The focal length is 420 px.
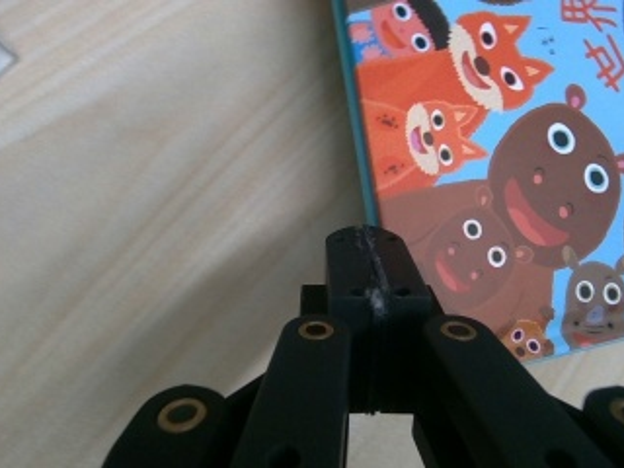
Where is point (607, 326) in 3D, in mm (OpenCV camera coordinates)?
(95, 30, 132)

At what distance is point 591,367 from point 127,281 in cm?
16.2

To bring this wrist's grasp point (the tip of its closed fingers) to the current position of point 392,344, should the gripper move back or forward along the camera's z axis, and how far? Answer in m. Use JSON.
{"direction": "back", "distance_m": 0.034}

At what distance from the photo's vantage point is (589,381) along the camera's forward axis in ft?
0.494

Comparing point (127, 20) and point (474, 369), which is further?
point (127, 20)

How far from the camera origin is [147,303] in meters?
0.118

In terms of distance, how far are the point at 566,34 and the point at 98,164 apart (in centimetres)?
15.6

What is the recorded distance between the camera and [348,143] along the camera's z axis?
0.138 metres

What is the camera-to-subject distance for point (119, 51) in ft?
0.406

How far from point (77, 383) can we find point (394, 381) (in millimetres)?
84

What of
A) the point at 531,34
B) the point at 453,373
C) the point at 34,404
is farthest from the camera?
the point at 531,34

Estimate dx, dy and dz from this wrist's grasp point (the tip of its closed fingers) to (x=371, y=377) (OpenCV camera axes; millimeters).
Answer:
(-1, 20, -33)

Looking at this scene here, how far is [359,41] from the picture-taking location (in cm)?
11.6

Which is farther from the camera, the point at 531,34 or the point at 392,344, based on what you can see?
the point at 531,34

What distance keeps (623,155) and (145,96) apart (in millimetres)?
159

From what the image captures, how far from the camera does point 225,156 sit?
5.04 inches

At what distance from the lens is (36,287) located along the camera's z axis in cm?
11.2

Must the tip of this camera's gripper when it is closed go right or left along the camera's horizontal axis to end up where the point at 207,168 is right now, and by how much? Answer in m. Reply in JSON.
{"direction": "left", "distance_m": 0.044}

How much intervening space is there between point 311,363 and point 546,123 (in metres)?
0.119

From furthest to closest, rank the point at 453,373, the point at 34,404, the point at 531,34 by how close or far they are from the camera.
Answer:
the point at 531,34, the point at 34,404, the point at 453,373

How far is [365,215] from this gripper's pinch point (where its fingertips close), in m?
0.015

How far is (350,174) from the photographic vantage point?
13.6 cm

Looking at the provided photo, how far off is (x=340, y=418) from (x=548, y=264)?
10.5cm

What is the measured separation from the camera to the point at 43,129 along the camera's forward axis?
0.381 feet

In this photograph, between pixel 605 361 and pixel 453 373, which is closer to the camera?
pixel 453 373

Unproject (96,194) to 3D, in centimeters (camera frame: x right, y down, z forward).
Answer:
(-5.9, -1.1, 11.8)

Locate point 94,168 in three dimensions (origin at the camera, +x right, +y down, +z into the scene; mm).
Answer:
(-60, -18, 118)
